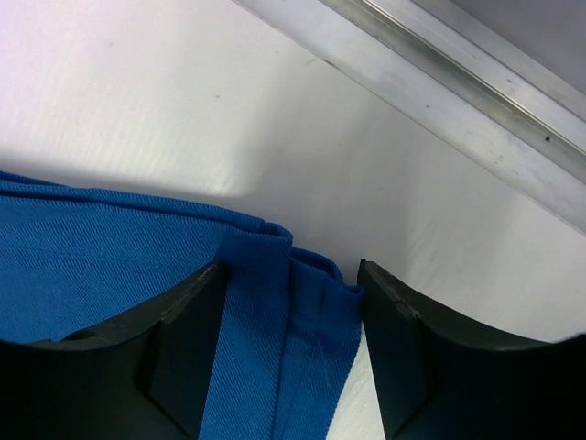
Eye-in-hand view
Quick one: depth of the spot at (226, 388)? Use cm. Digits only. -> 14.8
what is distance between the spot at (507, 148) and the spot at (277, 296)
Use cm. Digits only. -> 11.0
How long would a straight line from the spot at (244, 321) to the spot at (439, 41) be? Use cm. Digits only. -> 13.9
What's the z-distance of the spot at (507, 148) from the camera? Use cm. Digits only. -> 14.5
Kindly provide the distance between the spot at (226, 388) and the spot at (92, 17). Use cm. Digits only. -> 16.1
Is the gap between the camera and the spot at (439, 41) smaller than 20 centimetres? Return a boolean. -> true
